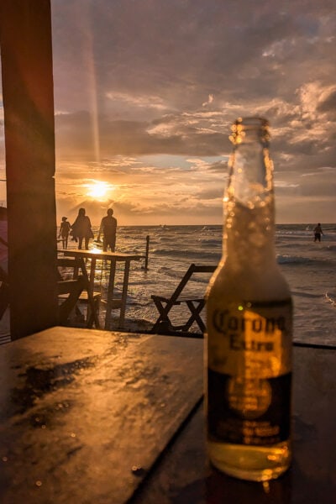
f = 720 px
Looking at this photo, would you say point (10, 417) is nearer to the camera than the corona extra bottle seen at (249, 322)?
Nope
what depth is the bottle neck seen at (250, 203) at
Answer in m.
The camera is 0.512 metres from the bottle neck seen at (250, 203).
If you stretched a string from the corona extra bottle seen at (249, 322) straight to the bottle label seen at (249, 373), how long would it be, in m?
About 0.033 metres, straight-line.
